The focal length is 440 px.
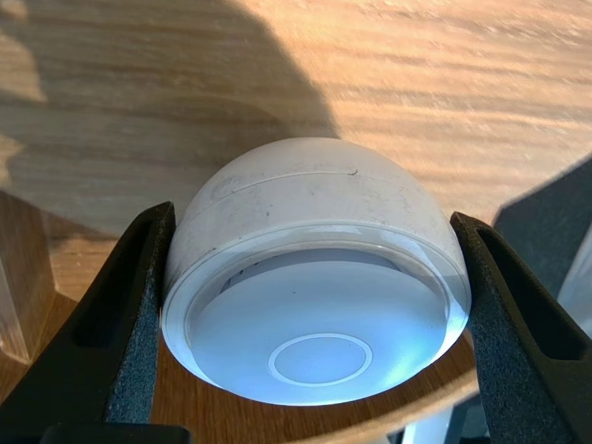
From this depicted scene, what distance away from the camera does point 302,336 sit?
10.3 cm

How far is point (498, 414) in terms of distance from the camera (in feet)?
0.307

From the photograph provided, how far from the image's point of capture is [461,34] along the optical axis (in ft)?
0.507

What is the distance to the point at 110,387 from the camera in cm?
7.1

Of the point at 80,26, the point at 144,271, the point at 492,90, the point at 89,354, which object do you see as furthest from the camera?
the point at 492,90

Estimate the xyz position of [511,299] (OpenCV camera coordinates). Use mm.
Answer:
(46, 17, 95)

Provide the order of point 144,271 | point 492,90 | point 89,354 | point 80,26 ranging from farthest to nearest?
point 492,90, point 80,26, point 144,271, point 89,354

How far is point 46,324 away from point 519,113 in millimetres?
293

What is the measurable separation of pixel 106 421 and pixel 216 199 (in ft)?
0.181

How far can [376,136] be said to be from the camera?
16.9 centimetres

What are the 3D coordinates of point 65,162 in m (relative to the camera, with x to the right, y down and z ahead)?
(-0.082, -0.021, 0.152)

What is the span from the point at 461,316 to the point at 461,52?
0.321 ft

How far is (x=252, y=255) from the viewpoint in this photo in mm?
94

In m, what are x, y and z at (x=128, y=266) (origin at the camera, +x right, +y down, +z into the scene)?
(-0.040, 0.011, 0.103)

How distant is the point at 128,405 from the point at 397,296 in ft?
0.198

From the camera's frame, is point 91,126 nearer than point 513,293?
No

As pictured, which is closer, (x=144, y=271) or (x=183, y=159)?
(x=144, y=271)

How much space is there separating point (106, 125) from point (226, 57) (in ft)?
0.155

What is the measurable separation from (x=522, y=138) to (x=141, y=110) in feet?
0.489

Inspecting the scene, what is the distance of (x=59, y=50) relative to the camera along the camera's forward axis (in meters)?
0.133

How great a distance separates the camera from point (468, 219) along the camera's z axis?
0.403 feet

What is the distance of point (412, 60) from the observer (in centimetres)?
15.6

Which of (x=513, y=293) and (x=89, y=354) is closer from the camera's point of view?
(x=89, y=354)
